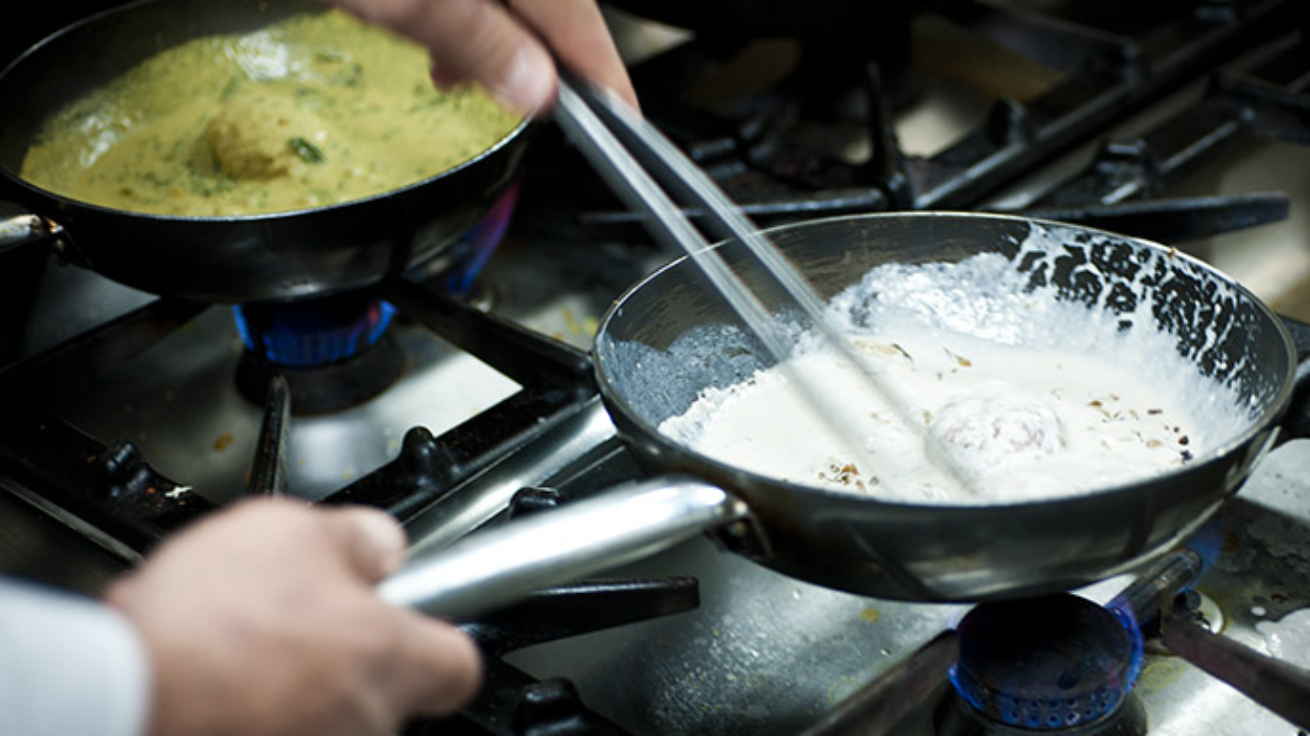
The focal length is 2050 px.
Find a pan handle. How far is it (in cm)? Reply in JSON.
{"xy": [559, 545], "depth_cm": 64.8}
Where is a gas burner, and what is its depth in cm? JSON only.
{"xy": [318, 350], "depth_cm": 101.0}
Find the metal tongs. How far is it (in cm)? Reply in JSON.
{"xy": [725, 222], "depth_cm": 82.8}
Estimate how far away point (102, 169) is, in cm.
102.0
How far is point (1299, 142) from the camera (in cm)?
117.4
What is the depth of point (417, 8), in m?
0.810
